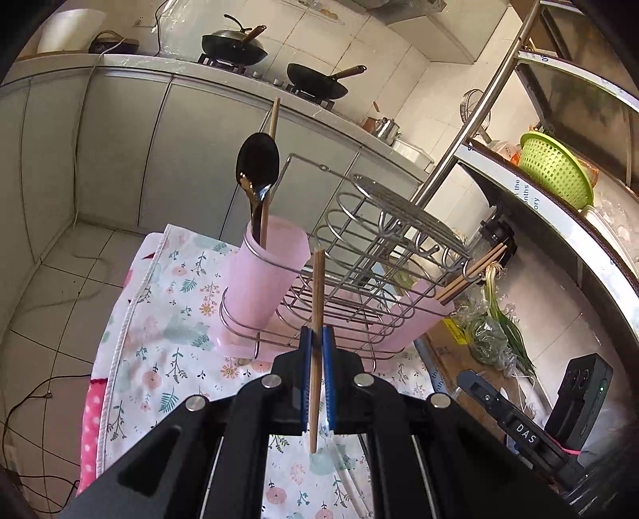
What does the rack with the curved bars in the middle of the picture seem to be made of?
Metal wire

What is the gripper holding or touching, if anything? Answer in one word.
Chopstick

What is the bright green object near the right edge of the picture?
A plastic basket

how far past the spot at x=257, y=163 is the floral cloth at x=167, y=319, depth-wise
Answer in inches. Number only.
3.2

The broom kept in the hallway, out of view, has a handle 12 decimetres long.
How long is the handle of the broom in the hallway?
The broom's handle is 12 decimetres long.

